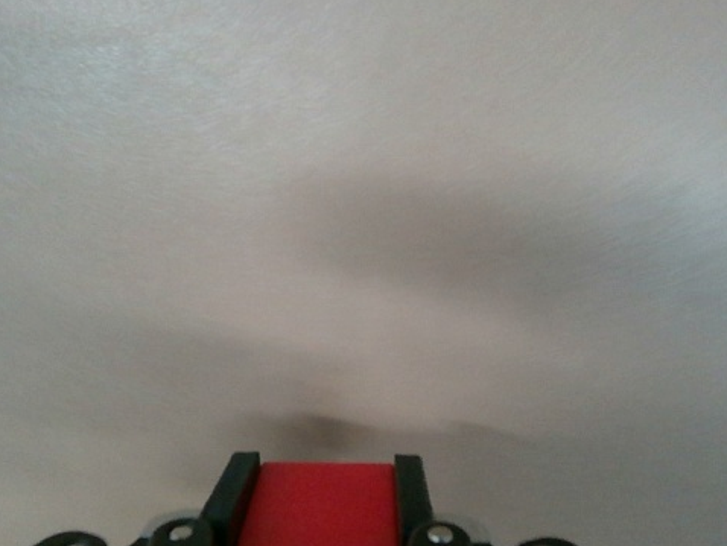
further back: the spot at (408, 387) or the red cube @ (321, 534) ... the spot at (408, 387)
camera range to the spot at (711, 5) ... 15.9 cm
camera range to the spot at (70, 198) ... 18.0 cm
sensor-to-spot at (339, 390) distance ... 18.7 cm
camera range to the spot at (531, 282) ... 17.7 cm
